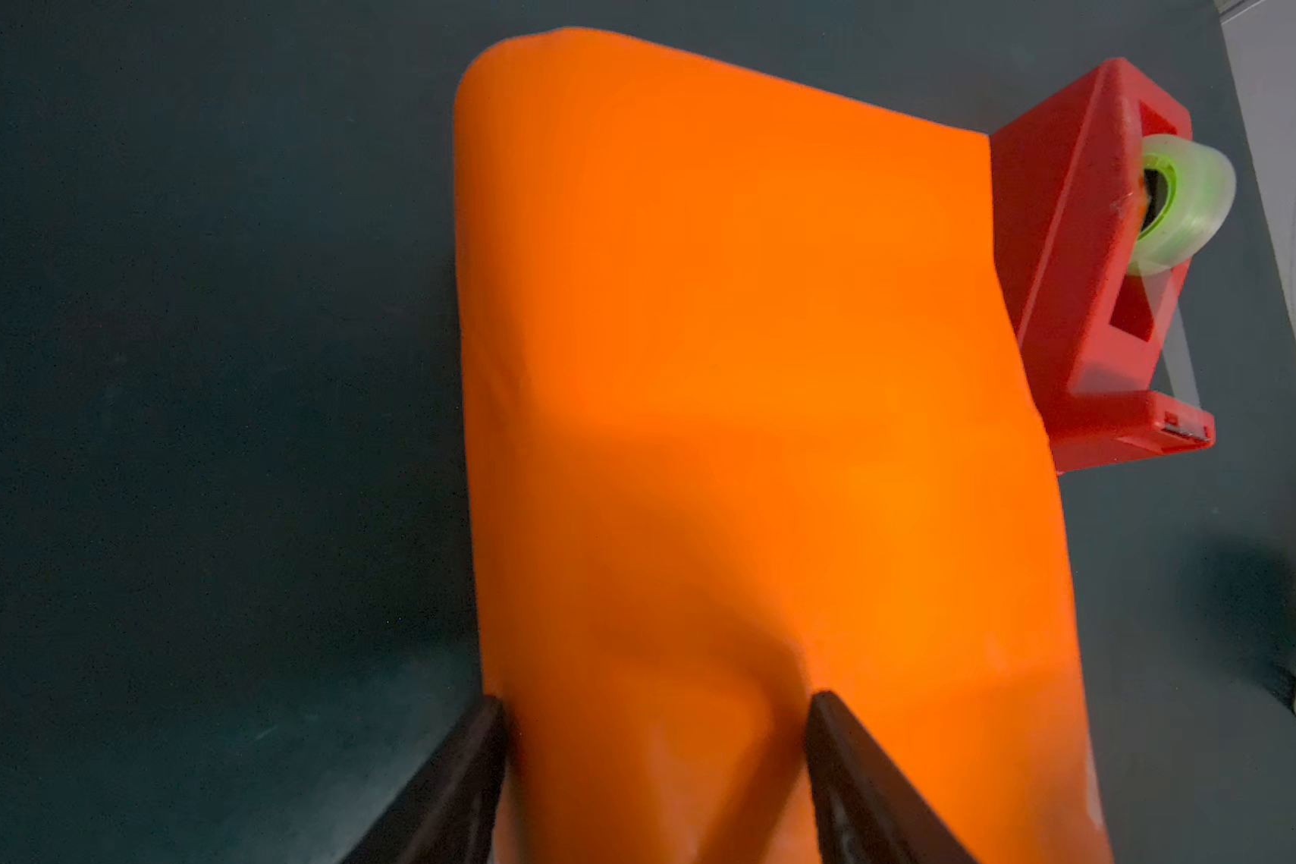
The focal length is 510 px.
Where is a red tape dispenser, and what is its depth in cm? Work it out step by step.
Location: (1091, 275)
Endpoints: (1089, 72), (1157, 456)
Span in pixels = sqrt((1157 - 1089)**2 + (456 - 72)**2) = 390 px
Actual span ~ 14.9 cm
Distance = focal length * actual span / span in pixels = 510 * 14.9 / 390 = 19.5 cm
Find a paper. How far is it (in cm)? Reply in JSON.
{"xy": [720, 355], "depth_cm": 9.7}
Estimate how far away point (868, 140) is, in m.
0.12
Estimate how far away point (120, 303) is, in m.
0.12
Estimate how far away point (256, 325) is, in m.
0.14
